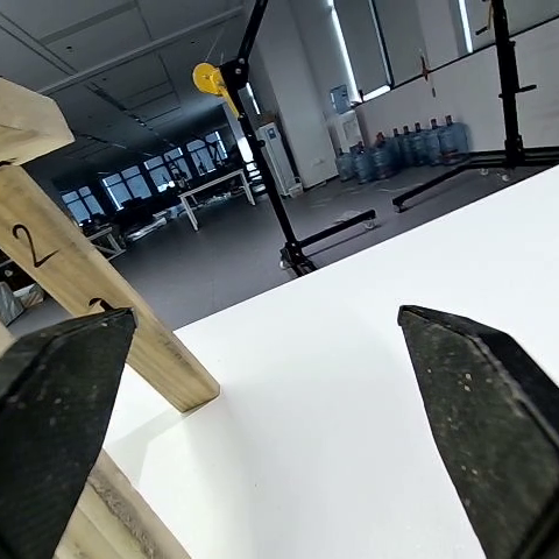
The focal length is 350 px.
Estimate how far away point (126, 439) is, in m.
0.290
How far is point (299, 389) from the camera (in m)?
0.263
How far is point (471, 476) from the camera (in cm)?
6.6
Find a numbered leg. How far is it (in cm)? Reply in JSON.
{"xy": [70, 281], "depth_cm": 22.4}
